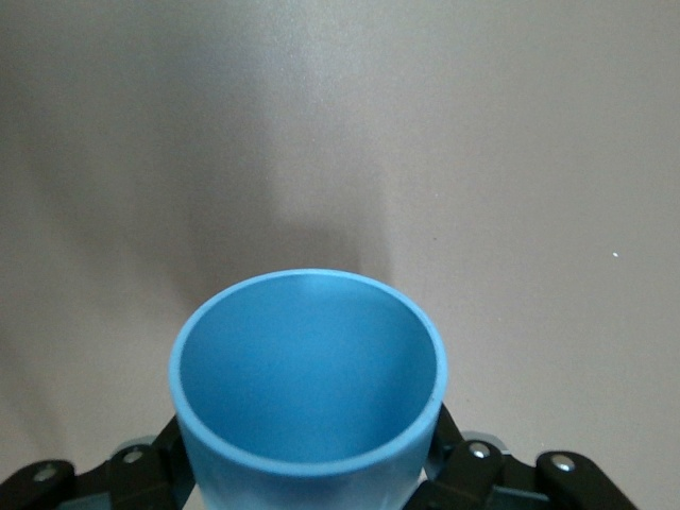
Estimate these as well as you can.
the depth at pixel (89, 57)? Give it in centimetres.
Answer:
about 18.5cm
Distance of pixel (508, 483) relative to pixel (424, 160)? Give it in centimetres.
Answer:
about 14.6cm
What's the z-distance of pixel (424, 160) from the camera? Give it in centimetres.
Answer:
about 20.5cm
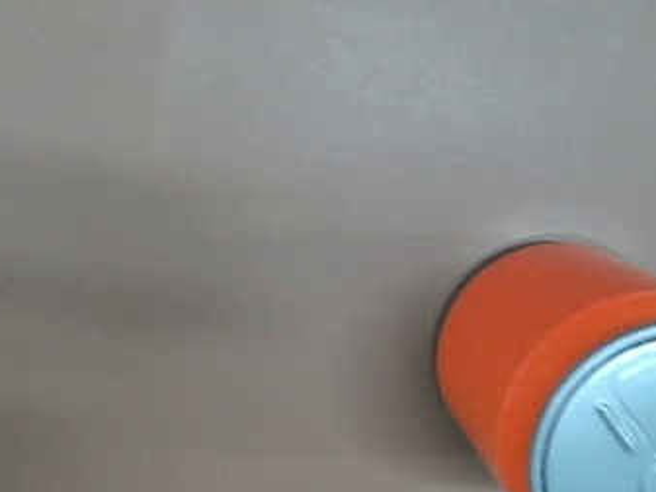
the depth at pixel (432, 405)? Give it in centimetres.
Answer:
about 63.5cm
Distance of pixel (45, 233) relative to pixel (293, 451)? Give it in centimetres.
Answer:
about 27.3cm
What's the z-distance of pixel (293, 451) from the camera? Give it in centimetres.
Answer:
about 63.4cm
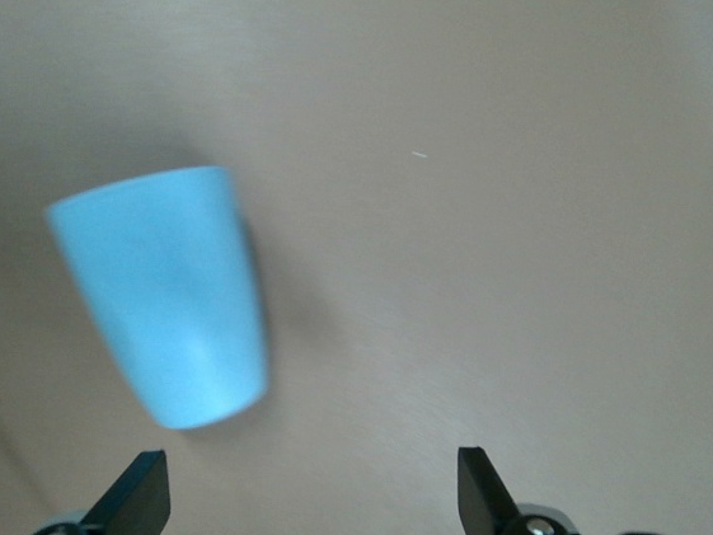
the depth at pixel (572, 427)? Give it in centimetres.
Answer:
about 28.7cm
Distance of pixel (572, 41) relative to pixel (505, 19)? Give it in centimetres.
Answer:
about 4.2cm
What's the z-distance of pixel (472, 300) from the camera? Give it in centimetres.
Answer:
about 27.8cm
